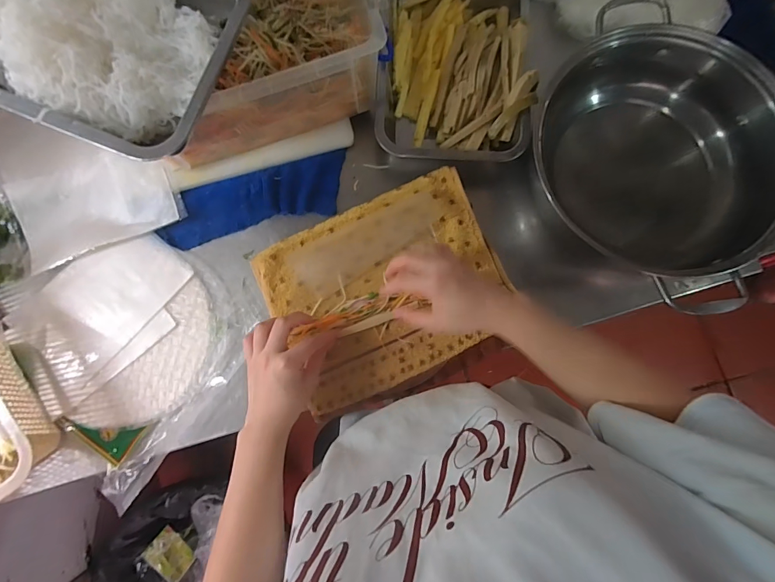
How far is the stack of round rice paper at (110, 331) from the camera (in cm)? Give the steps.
Edge pixels: (27, 375), (207, 288)
Real size ≈ 24.3 cm
Size in the image = √((207 - 27)² + (375 - 288)²) = 200 px
Focal length ≈ 390 px
Depth = focal length × real size / size in the image = 390 × 24.3 / 200 = 47.4 cm
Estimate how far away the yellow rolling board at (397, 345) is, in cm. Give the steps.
Edge pixels: (269, 315), (476, 219)
Real size ≈ 28.4 cm
Size in the image = √((476 - 269)² + (315 - 219)²) = 228 px
Depth = focal length × real size / size in the image = 390 × 28.4 / 228 = 48.6 cm
